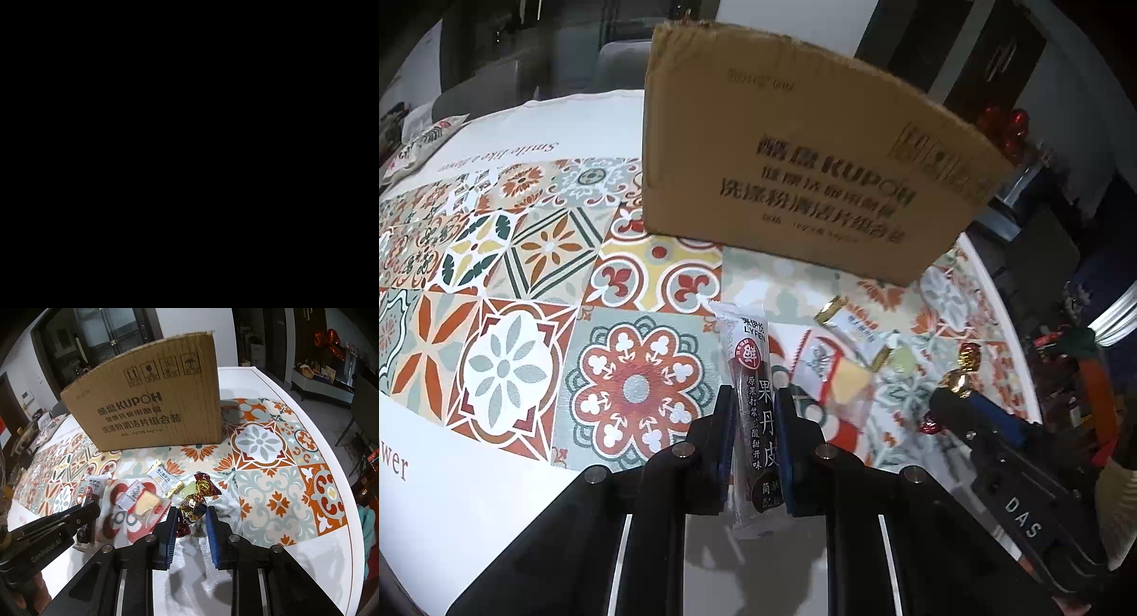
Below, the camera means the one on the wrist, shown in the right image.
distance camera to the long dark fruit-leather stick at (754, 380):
4.6 in
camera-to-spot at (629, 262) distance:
7.3 in
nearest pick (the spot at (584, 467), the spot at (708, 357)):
the spot at (584, 467)
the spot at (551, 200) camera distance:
7.9 in
